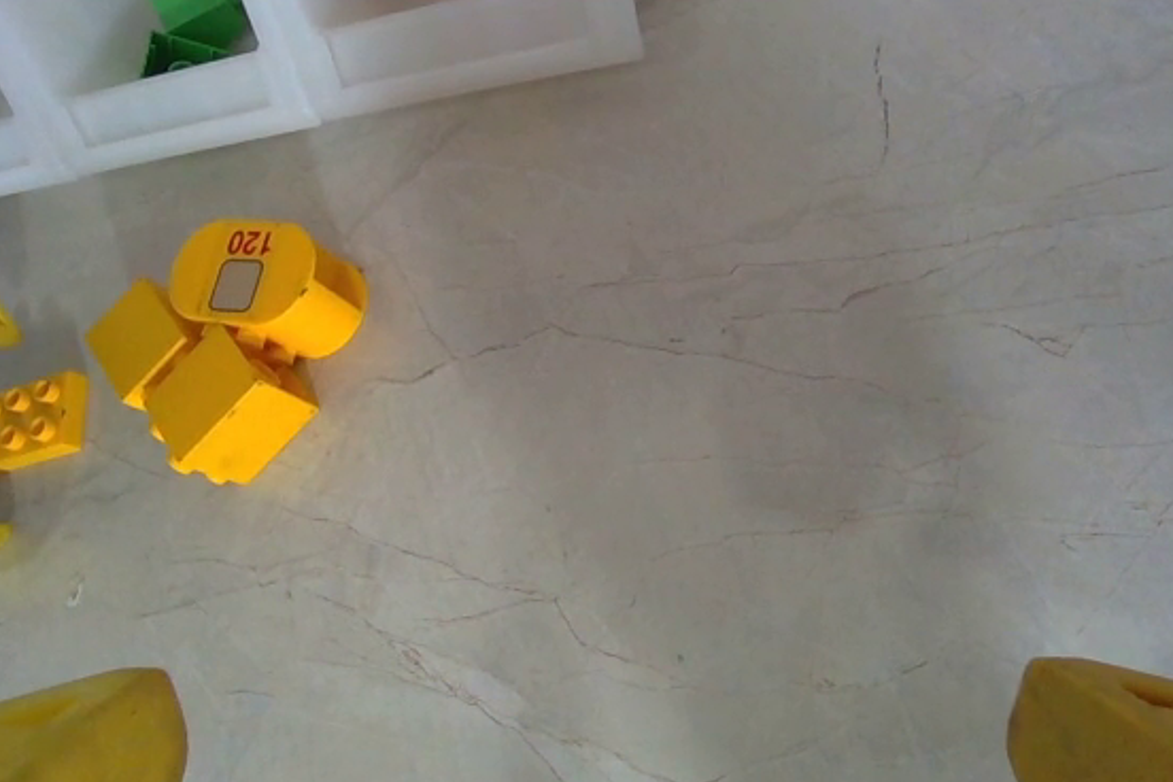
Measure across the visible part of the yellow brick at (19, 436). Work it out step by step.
True size ≈ 3.2 cm
Opposite edges: (6, 392), (28, 467)
Size in pixels = sqrt((28 - 6)^2 + (467 - 392)^2) = 78 px
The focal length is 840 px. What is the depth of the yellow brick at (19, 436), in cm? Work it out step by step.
Distance = focal length * true size / size in pixels = 840 * 3.2 / 78 = 34.5 cm
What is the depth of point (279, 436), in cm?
28.8
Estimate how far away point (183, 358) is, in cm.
28.7
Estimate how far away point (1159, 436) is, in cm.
20.2
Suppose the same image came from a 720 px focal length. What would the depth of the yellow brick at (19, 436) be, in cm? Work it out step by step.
Distance = focal length * true size / size in pixels = 720 * 3.2 / 78 = 29.5 cm
